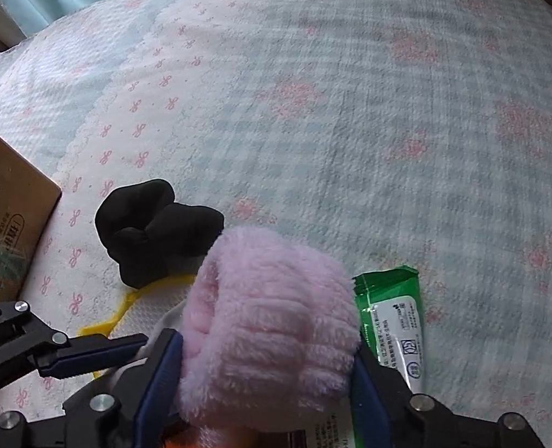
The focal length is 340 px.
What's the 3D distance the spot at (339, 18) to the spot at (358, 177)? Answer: Around 19.5 cm, point to point.
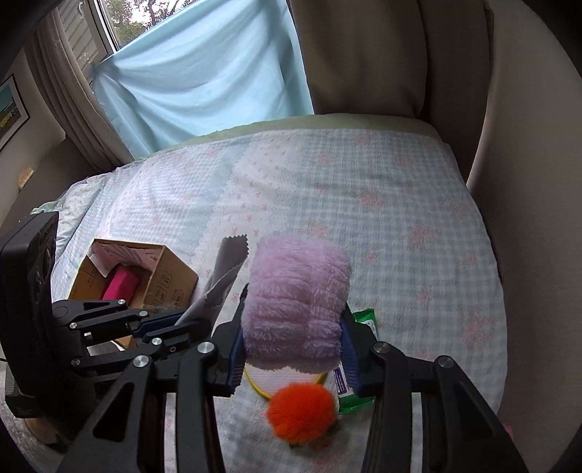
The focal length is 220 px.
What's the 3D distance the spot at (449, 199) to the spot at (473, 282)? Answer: Around 16.7 cm, point to point.
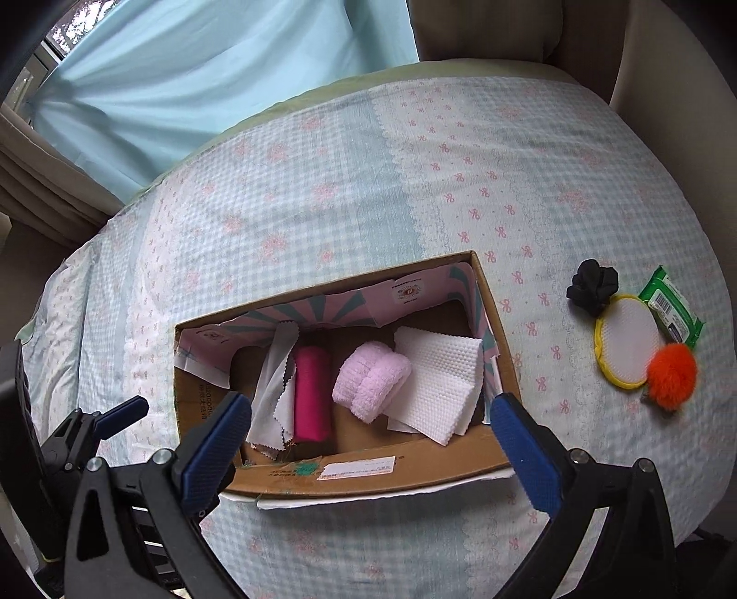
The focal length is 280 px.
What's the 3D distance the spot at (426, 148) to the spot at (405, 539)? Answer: Around 51.4 cm, point to point.
